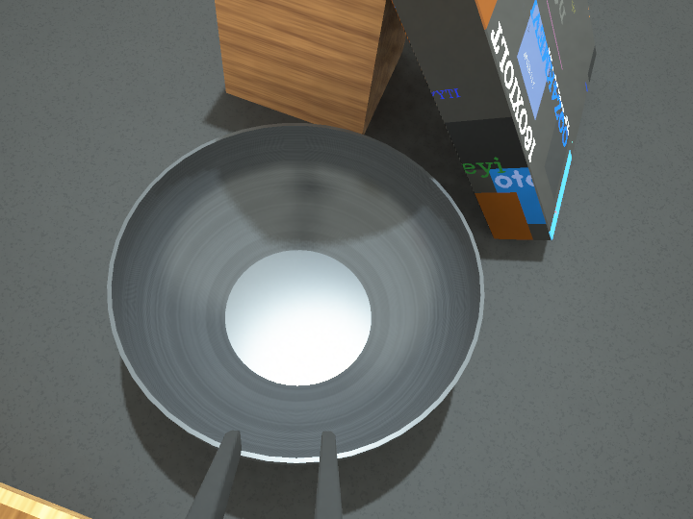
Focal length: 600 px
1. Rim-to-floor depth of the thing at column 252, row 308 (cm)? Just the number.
4.0
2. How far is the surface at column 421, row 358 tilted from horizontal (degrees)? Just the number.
44
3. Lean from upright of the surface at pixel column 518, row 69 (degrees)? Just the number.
33
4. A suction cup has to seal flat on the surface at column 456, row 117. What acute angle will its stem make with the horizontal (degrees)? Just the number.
0
